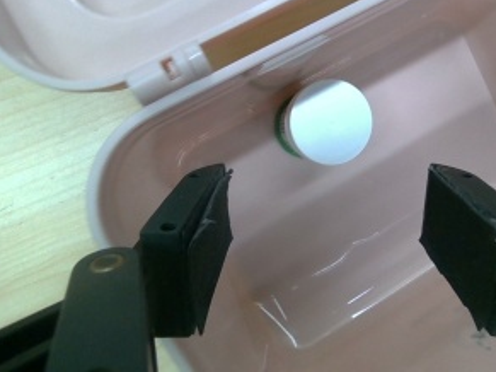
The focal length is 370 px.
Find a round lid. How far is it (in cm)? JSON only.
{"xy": [329, 111], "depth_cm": 17.0}
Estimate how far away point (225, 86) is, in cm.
9.9
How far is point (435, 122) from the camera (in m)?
0.241
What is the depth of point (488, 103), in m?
0.247
